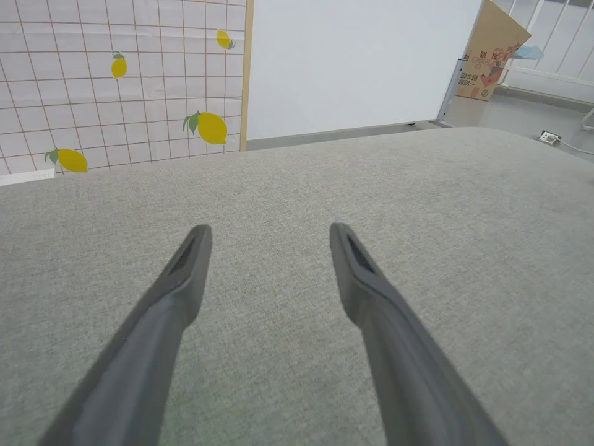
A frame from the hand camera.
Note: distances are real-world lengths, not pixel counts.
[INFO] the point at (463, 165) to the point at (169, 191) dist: 30.0 centimetres
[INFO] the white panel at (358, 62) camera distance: 111.7 centimetres
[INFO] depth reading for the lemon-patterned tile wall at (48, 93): 51.9 centimetres
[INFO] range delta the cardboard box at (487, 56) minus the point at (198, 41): 164.9 centimetres
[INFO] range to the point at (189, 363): 11.2 centimetres
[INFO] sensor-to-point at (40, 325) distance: 11.1 centimetres
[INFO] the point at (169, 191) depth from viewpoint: 21.4 centimetres
